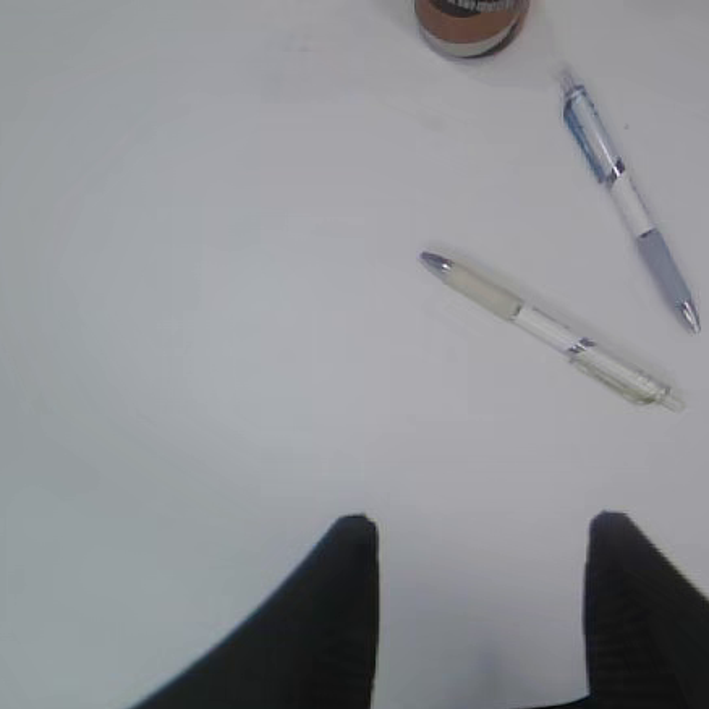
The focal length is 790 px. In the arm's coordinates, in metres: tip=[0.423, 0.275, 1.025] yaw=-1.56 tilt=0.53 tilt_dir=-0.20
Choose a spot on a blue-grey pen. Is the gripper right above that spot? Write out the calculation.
Blue-grey pen: at (581, 114)
Spot straight below the gripper: (409, 511)
Offset right in the image ~ 0.083 m
Offset up in the image ~ 0.196 m
Image right, in the arm's axes = (cos(yaw), sin(yaw)) = (cos(-1.56), sin(-1.56)) = (0.011, -1.000)
Image up, in the arm's axes = (-sin(yaw), cos(yaw)) = (1.000, 0.011)
Move = offset right * image right + offset up * image up = 0.083 * (0.011, -1.000) + 0.196 * (1.000, 0.011) = (0.197, -0.081) m
New position = tip + move = (0.423, 0.275) + (0.197, -0.081) = (0.620, 0.194) m
Distance to move = sqrt(0.197**2 + (-0.081)**2) = 0.213 m
Lined up (within 0.02 m)? 0.213 >= 0.02, so no
